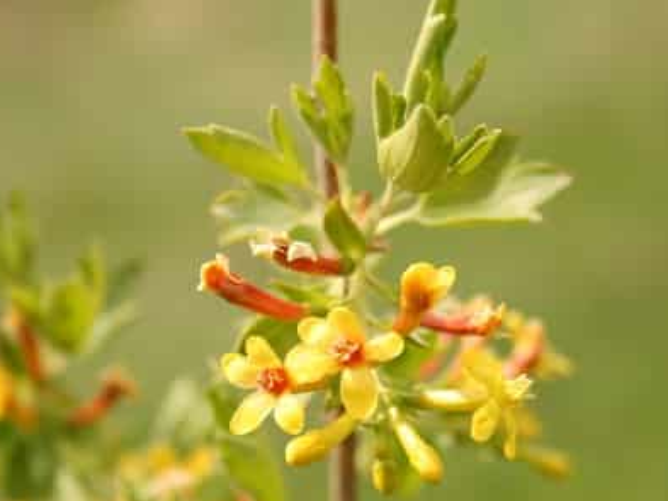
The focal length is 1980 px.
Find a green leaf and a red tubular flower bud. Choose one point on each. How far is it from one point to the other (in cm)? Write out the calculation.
Green leaf: pixel (492, 191), depth ≈ 24.6 cm
Red tubular flower bud: pixel (247, 292), depth ≈ 23.8 cm
Difference across the image ≈ 3.3 cm
Depth difference = 24.6 − 23.8 = 0.8 cm
Total distance = √(difference across the image² + depth difference²) = √(3.3² + 0.8²) = 3.4 cm
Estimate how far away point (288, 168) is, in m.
0.25
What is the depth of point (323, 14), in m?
0.25
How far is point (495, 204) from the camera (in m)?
0.24
